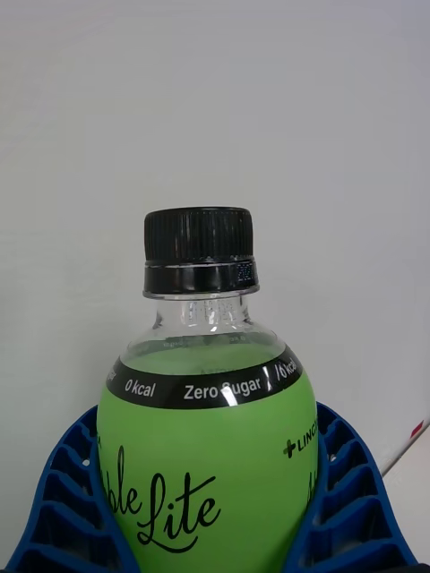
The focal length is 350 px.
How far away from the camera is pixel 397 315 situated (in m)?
0.435

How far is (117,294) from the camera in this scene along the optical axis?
0.227 meters

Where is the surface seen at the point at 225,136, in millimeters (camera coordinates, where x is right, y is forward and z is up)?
(8, 252, 109)

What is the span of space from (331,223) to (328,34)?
159 millimetres

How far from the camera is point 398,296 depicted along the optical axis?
426 millimetres

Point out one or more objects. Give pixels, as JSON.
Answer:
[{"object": "PET bottle", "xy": [206, 431]}]

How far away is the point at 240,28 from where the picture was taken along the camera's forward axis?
0.254 meters

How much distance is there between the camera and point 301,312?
331 millimetres

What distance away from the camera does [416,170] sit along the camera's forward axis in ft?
1.273

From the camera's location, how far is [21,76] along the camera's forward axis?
19.3 cm

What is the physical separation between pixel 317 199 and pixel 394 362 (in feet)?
0.891

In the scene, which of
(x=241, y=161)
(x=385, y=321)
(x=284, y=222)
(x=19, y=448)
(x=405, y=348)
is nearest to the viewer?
(x=19, y=448)

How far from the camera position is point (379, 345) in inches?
16.87

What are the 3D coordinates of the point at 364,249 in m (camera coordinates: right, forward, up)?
(0.157, 0.367, 0.041)

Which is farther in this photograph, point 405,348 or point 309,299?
point 405,348

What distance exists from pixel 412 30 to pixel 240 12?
21.4 centimetres

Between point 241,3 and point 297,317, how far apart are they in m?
0.254

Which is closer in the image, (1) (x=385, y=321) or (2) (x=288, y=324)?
(2) (x=288, y=324)
